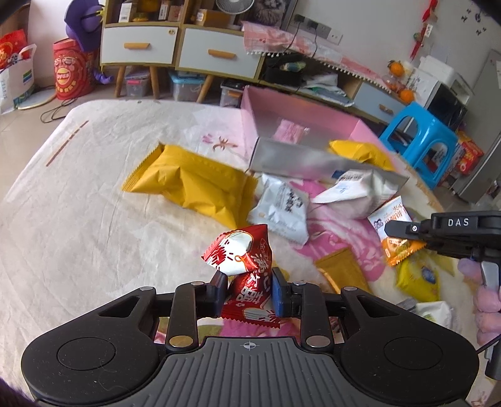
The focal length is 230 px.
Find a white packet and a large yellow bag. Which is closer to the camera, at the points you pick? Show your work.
White packet: at (282, 207), depth ≈ 22.9 cm
Large yellow bag: at (191, 185), depth ≈ 19.1 cm
Compare the depths: 19.1 < 22.9
Closer to the camera: large yellow bag
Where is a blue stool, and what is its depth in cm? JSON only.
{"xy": [420, 138], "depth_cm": 88.5}
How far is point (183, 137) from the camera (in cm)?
29.2
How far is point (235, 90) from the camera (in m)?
1.015
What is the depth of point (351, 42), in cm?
102.3
